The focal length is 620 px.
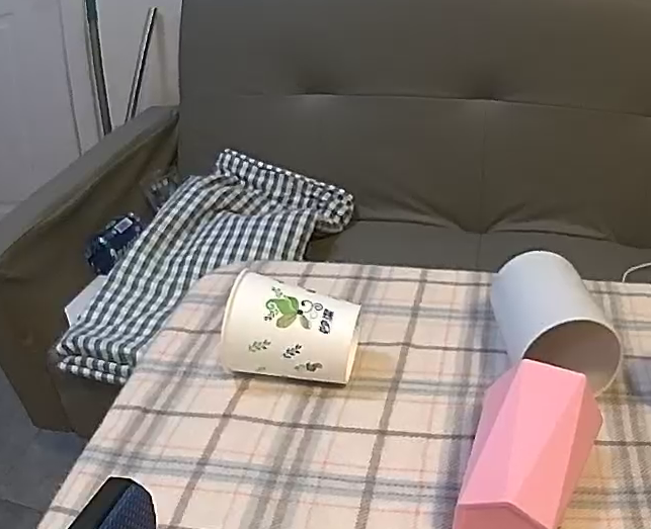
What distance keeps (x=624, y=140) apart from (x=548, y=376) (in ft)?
2.668

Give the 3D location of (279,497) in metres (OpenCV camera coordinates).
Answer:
(-0.027, 0.127, 0.327)

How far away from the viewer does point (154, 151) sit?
1.161 m

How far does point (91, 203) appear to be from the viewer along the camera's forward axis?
997 mm

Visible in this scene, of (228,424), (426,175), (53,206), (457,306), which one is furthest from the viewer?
(426,175)

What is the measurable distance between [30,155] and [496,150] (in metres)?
1.160

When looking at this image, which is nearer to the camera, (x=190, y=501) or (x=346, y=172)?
(x=190, y=501)

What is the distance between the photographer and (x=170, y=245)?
94.7 centimetres

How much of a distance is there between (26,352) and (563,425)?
0.804m

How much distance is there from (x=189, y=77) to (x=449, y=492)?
101.6 centimetres

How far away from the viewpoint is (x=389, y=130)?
3.534 feet

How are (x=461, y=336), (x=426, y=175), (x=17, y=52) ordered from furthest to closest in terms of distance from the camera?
(x=17, y=52)
(x=426, y=175)
(x=461, y=336)

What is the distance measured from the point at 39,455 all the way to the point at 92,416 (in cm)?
31.3

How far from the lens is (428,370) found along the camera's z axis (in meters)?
0.422

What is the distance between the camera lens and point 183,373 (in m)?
0.430

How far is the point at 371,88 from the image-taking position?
3.497 feet

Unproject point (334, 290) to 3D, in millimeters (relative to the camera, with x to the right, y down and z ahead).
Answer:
(7, 22, 520)

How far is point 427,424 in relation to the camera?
0.375 m

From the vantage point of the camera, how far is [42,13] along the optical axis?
1.293 meters

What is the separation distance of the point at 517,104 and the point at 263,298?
771 mm

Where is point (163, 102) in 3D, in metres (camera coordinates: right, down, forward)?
(-0.364, -0.360, 1.322)

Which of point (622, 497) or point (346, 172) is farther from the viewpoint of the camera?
point (346, 172)

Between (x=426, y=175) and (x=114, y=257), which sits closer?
(x=114, y=257)
